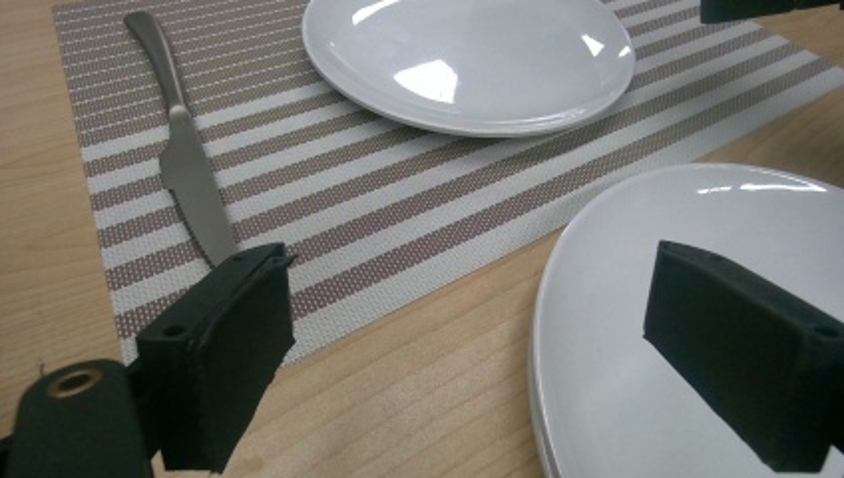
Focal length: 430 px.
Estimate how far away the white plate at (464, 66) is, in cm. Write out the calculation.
Physical size ≈ 17.9 cm
Edges: (317, 67), (632, 67)
Size in the image = 632 − 317 = 315 px
Depth = focal length × physical size ÷ size in the image = 430 × 17.9 ÷ 315 = 24.4 cm
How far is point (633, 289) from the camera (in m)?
0.17
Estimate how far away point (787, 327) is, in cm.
6.5
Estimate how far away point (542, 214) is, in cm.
20.3
